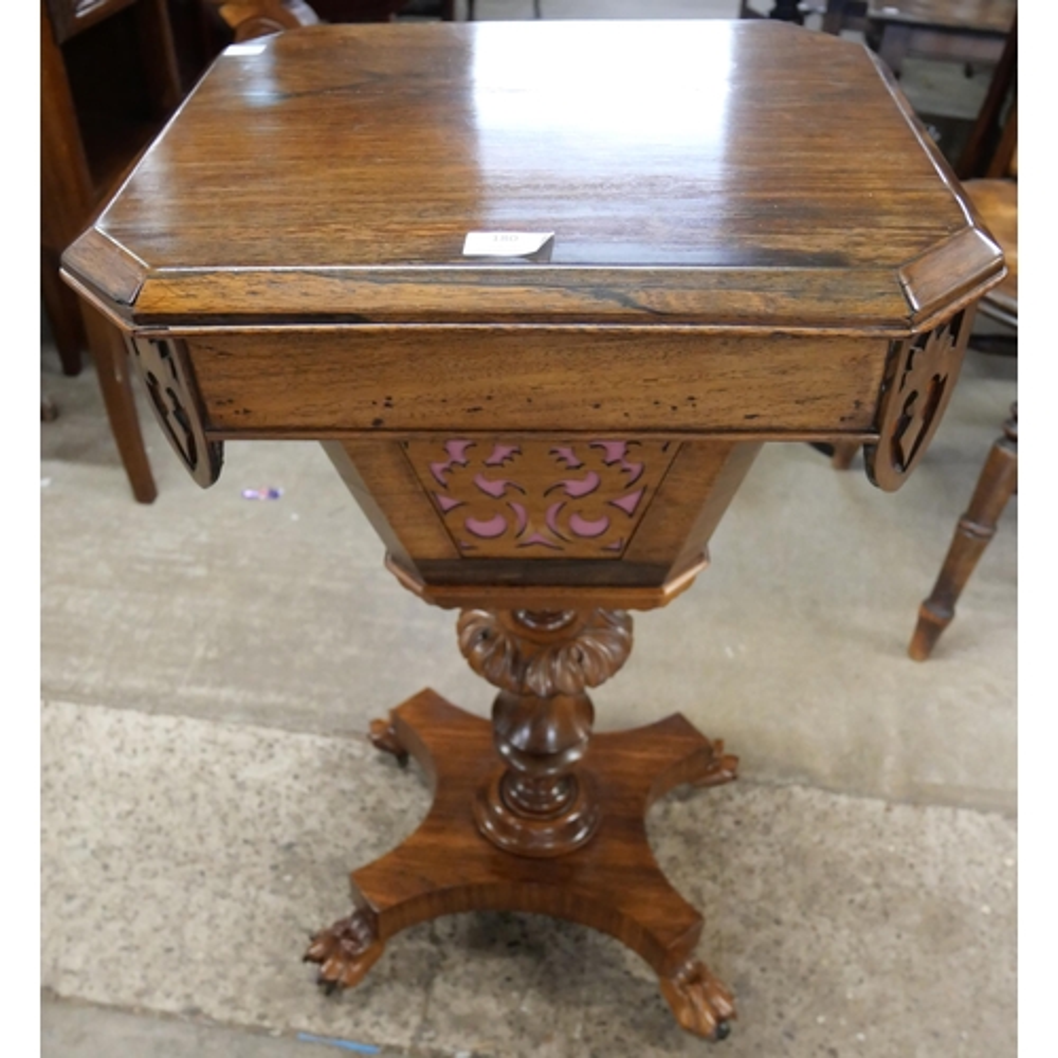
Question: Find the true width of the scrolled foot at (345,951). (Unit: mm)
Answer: approx. 52 mm

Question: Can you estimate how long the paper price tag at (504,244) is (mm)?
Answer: approx. 52 mm

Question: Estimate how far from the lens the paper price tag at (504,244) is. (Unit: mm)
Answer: approx. 932 mm

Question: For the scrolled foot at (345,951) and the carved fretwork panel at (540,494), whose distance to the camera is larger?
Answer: the scrolled foot

